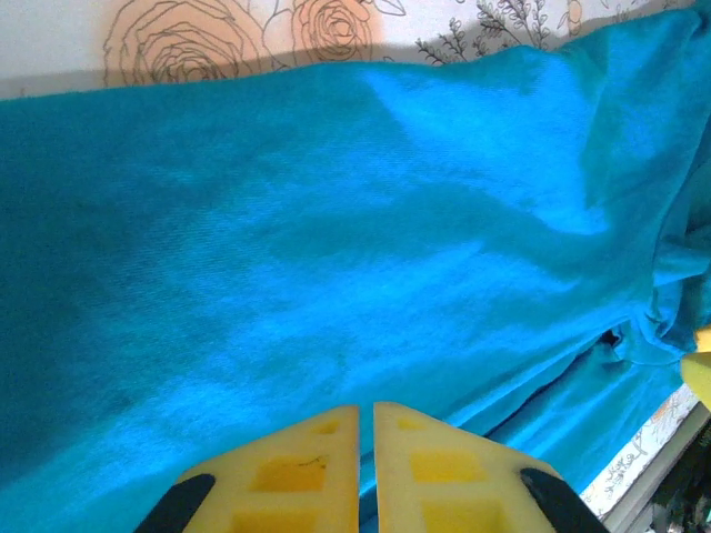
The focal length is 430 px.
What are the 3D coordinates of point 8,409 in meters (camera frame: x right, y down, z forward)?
(-0.072, 0.029, 0.088)

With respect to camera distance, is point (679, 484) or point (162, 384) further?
point (679, 484)

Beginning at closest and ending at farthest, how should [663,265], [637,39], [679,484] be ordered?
[637,39] → [663,265] → [679,484]

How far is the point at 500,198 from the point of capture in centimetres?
16.6

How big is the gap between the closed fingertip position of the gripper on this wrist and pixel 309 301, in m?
0.042

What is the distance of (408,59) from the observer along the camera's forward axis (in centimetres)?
13.7

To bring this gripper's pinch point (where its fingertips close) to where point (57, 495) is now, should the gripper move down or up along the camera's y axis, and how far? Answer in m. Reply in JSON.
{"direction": "down", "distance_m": 0.017}

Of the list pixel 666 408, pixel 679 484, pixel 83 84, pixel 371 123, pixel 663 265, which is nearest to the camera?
pixel 83 84

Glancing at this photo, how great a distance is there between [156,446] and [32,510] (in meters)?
0.026

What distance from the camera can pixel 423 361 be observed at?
0.512 ft

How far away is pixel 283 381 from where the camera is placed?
0.412ft

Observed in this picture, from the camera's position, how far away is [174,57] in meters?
0.100

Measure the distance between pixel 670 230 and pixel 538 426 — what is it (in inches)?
4.98

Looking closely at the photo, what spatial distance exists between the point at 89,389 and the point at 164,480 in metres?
0.034

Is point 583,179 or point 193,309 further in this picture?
point 583,179

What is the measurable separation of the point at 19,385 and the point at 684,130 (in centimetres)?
29.4

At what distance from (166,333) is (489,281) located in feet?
0.382

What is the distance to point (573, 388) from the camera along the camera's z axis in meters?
0.213

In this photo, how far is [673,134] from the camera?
0.223 meters

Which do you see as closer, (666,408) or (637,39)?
(637,39)

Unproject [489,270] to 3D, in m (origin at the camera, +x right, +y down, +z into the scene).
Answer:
(0.050, 0.001, 0.166)

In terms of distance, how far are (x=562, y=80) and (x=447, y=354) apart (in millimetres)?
107

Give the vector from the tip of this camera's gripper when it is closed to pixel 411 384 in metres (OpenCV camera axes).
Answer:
(0.017, 0.008, 0.061)

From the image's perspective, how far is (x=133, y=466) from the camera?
0.105 meters

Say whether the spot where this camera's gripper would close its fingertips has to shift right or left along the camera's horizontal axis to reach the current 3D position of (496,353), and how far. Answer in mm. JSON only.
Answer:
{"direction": "right", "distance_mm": 54}

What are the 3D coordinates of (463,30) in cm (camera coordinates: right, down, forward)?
(3.6, -8.1, 14.8)

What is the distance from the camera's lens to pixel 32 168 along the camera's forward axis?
0.273ft
